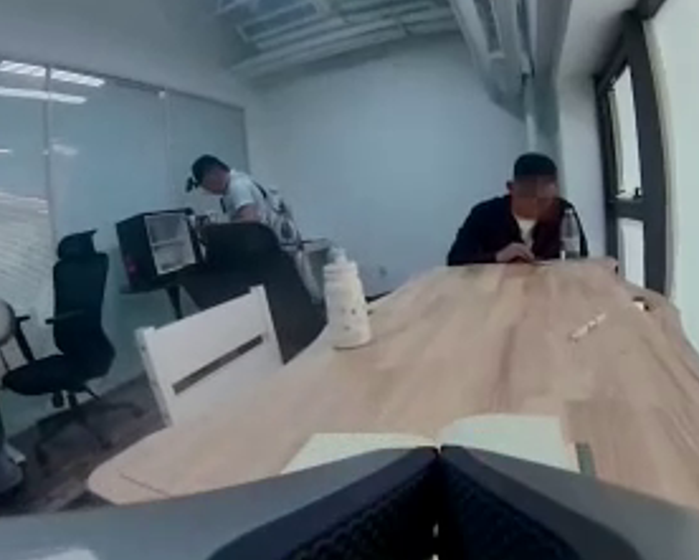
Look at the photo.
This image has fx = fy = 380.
Q1. Which of the two, pixel (112, 315) or pixel (601, 36), is further from the camera?
[1] pixel (601, 36)
[2] pixel (112, 315)
A1. 2

Q2. camera distance: pixel (530, 272) less than pixel (436, 262)?
[1] No
[2] Yes
A2. 2

Q3. camera to pixel (130, 26) distance pls
[1] 2.71 m
[2] 4.17 m
[3] 1.76 m
A3. 1

Q4. Guess how far pixel (94, 196) is from the lens.
[1] 2.70 m
[2] 11.84 m
[3] 5.66 m
[4] 1.29 m
A4. 1

